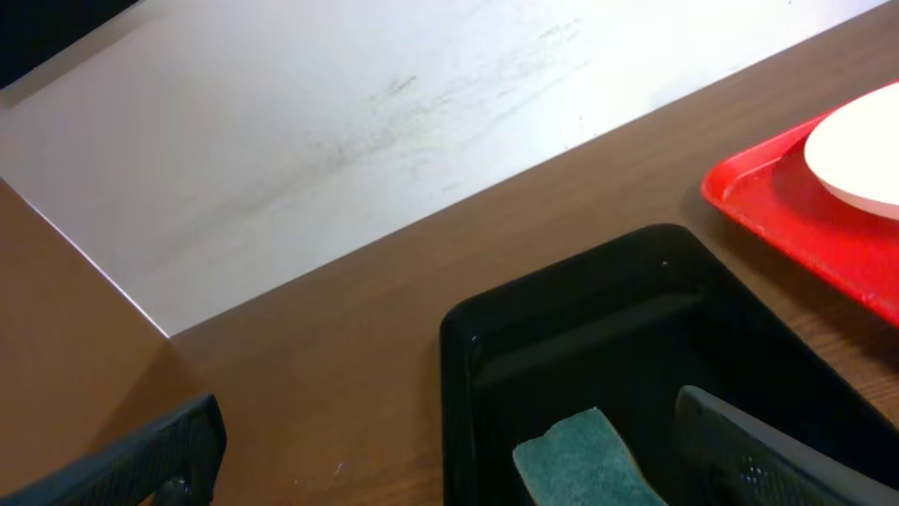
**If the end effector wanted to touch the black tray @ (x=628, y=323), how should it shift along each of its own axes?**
12.3 cm right; 11.0 cm down; 19.1 cm forward

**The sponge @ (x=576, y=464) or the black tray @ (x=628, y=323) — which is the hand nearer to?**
The sponge

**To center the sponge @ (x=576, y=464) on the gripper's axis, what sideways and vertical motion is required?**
6.3 cm right; 12.2 cm down

